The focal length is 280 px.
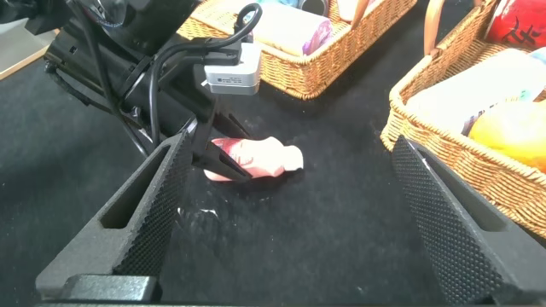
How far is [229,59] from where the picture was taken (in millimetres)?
217

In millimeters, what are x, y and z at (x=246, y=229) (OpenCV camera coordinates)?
(-26, 80, 301)

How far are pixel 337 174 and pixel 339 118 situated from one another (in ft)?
0.28

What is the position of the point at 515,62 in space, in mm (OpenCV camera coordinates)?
(247, -95, 277)

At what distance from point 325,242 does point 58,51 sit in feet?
0.94

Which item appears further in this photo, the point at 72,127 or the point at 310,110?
the point at 72,127

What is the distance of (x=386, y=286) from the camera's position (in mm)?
245

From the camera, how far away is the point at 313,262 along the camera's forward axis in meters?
0.27

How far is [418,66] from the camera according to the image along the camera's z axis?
0.29 m

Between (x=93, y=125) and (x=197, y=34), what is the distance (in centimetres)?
23.5

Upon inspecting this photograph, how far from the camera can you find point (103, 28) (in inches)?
8.29

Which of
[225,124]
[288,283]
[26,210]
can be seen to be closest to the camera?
[288,283]

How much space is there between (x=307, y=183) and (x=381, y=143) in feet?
0.33

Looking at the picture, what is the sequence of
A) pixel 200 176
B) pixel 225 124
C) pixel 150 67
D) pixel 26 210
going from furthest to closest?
pixel 26 210, pixel 200 176, pixel 225 124, pixel 150 67

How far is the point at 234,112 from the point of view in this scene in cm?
40.4

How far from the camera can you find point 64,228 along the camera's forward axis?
347mm

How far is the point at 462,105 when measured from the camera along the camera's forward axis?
26.7cm

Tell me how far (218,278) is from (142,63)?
212mm

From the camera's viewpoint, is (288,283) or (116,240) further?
(288,283)

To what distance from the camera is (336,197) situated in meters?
0.30

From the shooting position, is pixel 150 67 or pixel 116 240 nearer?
pixel 116 240

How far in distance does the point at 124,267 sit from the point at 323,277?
22.3 centimetres

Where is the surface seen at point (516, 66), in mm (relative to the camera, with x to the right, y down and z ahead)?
(246, -91, 275)
